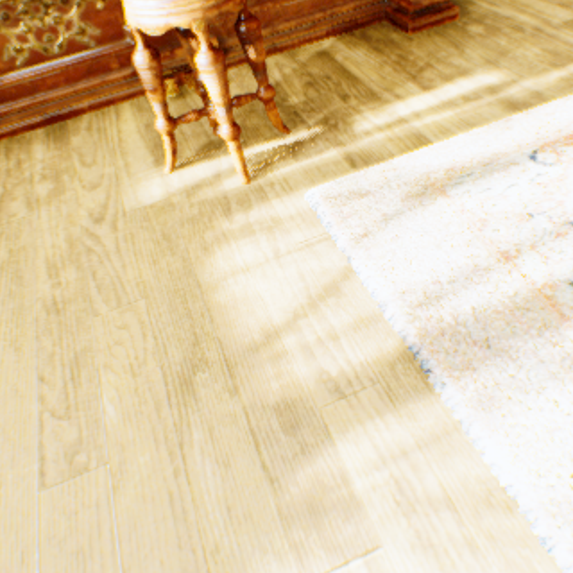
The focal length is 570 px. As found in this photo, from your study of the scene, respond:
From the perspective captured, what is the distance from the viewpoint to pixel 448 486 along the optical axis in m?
1.14

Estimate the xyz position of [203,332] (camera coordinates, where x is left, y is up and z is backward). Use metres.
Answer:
(0.22, -0.11, -1.54)

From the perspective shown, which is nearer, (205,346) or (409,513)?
(409,513)

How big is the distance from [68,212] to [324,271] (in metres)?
1.01

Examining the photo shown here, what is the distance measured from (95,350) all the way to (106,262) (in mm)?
357

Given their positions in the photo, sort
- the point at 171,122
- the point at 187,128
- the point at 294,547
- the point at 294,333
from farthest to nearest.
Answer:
the point at 187,128
the point at 171,122
the point at 294,333
the point at 294,547

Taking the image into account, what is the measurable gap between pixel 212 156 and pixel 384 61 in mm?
939

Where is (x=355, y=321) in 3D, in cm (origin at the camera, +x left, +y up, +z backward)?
(-18, -8, -147)

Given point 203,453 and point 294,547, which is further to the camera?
point 203,453

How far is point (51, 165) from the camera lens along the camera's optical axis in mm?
2319

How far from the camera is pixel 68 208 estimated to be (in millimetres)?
2071

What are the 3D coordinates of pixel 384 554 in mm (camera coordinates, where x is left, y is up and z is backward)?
(-178, -476, -1082)

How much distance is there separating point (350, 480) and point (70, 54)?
7.25 ft

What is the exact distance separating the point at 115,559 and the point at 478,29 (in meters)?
2.51

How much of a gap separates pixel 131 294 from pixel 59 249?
39 centimetres

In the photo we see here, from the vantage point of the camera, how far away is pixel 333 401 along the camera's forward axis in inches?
51.9

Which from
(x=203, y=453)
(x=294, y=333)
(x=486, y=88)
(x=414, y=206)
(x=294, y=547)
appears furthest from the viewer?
(x=486, y=88)

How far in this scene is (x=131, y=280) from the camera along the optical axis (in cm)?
173

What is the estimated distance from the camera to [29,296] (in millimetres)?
1765

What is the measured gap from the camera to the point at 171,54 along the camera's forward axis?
2545 mm

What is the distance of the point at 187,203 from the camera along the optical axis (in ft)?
6.44

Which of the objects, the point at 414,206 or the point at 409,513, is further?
the point at 414,206

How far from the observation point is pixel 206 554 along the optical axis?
1.14 metres
